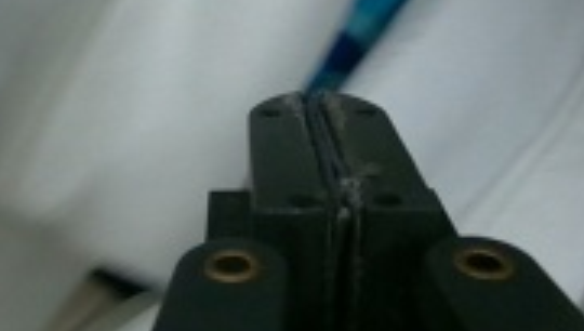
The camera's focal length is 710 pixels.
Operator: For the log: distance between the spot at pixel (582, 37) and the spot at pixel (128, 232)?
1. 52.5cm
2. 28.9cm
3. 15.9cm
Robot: 3
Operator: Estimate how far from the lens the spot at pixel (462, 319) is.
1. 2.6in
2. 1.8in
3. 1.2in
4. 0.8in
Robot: 1
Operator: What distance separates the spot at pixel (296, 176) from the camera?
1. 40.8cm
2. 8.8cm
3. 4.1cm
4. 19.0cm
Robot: 2
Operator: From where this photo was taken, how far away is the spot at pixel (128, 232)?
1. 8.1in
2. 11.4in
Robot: 1
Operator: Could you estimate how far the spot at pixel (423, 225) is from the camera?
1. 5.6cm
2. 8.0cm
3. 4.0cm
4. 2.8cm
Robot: 2
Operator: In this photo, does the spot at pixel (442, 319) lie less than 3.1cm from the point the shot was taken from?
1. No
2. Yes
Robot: 1
